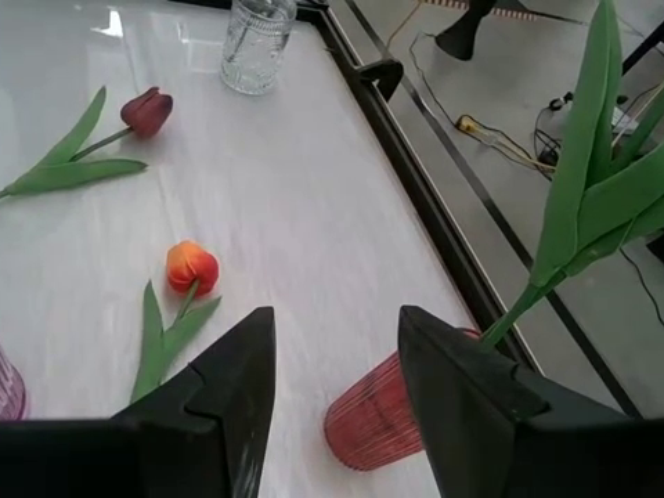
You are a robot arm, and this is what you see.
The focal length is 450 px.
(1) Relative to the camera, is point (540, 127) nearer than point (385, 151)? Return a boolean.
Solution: false
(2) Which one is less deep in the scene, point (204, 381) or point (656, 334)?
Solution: point (204, 381)
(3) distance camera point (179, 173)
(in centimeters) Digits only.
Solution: 38.7
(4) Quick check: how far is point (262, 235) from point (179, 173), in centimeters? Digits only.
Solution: 9.4
